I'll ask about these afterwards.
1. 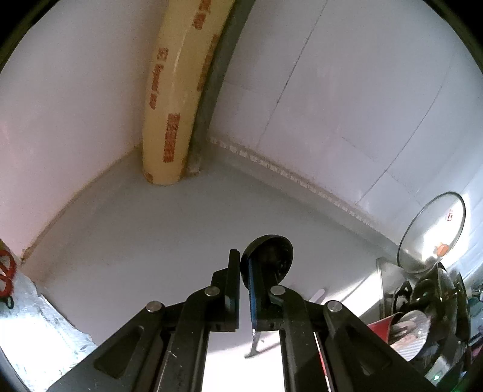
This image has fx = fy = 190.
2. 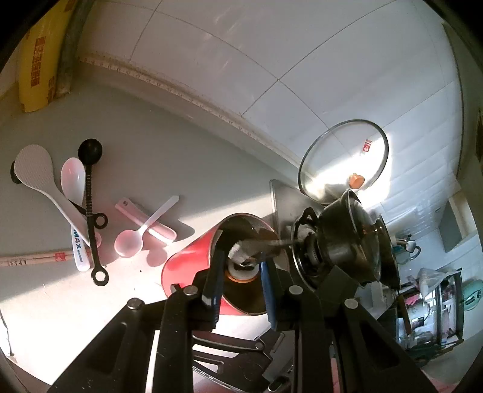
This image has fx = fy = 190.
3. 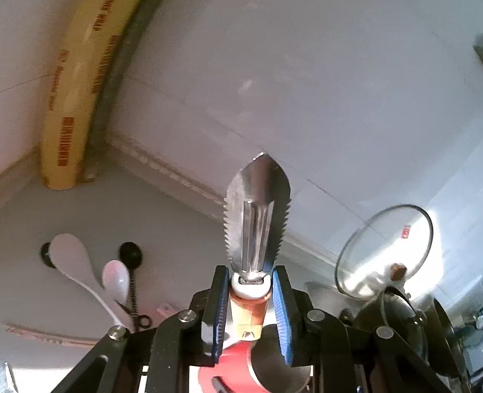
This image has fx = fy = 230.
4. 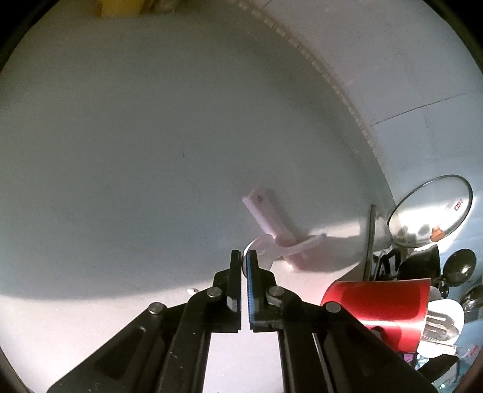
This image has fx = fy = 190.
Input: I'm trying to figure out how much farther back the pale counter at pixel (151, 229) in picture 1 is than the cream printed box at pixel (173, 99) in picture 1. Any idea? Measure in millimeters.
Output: 53mm
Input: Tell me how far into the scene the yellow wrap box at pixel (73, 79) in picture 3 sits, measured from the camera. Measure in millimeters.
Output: 250mm
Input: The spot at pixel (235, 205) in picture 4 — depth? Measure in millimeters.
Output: 147mm
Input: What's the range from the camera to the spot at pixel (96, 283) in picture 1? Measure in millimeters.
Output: 184mm
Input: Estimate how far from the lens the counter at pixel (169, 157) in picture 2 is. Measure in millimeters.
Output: 315mm
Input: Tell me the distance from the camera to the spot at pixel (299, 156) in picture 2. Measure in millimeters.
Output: 537mm
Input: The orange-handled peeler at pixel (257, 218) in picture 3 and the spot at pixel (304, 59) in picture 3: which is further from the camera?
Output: The spot at pixel (304, 59) in picture 3
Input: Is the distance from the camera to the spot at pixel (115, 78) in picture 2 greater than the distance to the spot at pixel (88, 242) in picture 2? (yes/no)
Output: Yes
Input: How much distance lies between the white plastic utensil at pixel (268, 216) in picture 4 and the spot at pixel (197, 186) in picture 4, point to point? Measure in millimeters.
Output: 67mm
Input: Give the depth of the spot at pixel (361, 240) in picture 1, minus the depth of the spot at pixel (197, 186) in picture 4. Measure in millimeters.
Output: 310mm
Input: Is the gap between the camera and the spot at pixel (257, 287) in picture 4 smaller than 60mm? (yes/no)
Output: No
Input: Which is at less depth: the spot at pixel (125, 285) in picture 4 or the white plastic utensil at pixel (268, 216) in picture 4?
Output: The spot at pixel (125, 285) in picture 4
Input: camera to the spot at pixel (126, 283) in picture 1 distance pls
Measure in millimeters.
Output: 205mm
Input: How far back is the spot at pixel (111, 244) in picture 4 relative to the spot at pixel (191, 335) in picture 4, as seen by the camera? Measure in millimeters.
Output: 34mm
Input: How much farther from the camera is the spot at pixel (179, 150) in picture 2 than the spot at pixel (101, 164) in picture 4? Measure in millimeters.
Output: 242mm
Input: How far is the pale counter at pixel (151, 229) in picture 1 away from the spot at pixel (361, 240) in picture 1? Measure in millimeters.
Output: 517mm
